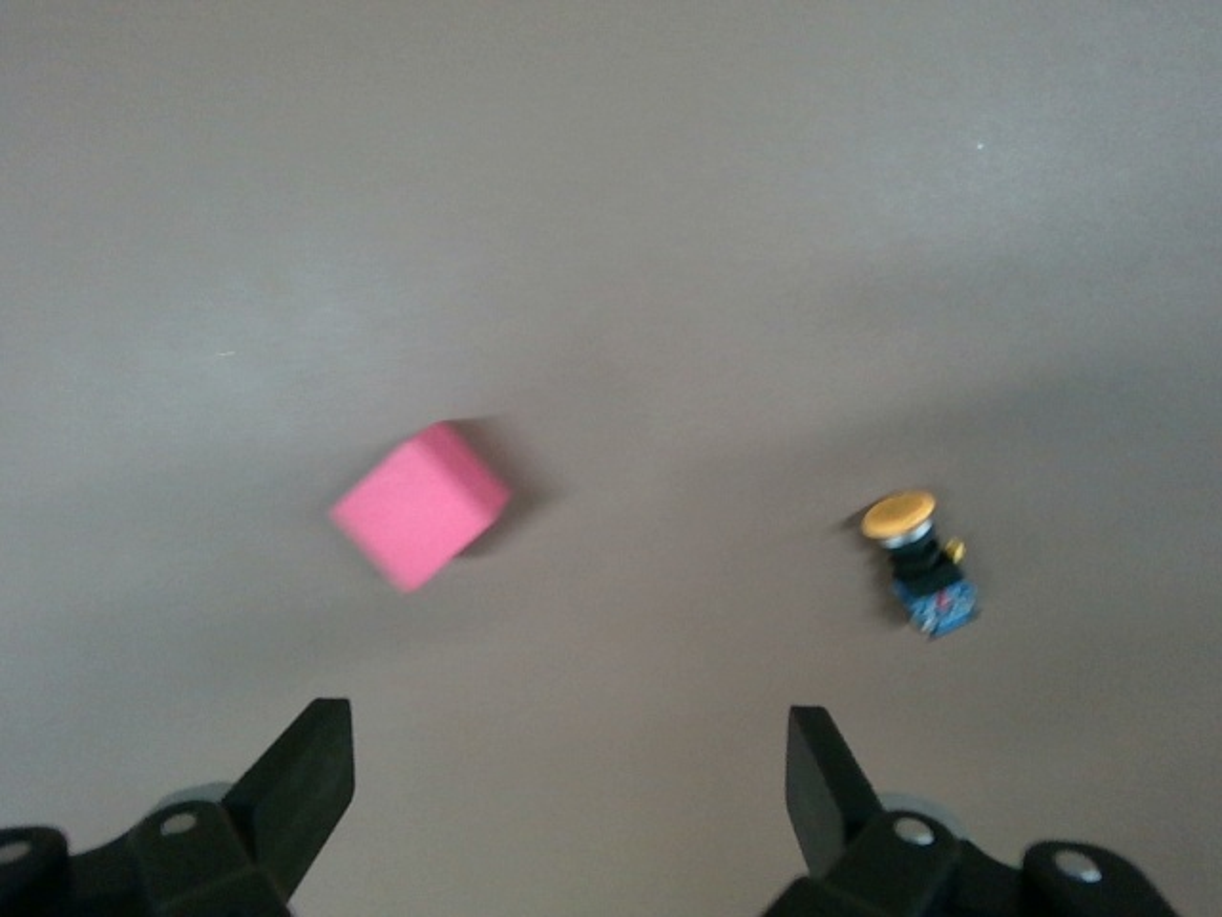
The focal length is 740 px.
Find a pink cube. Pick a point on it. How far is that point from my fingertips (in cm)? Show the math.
Where the fingertips would meet: pixel (570, 746), depth ≈ 16.4 cm
Pink cube: pixel (421, 507), depth ≈ 37.5 cm
Ahead = object depth - fingertip depth = 37.5 - 16.4 = 21.1 cm
Right of the fingertips ≈ -8.9 cm
Down from the fingertips ≈ -4.2 cm
Total distance = √(ahead² + right² + down²) = √(21.1² + (-8.9)² + (-4.2)²) = 23.3 cm
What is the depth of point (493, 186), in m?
0.399
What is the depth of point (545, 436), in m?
0.427
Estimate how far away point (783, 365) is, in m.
0.415
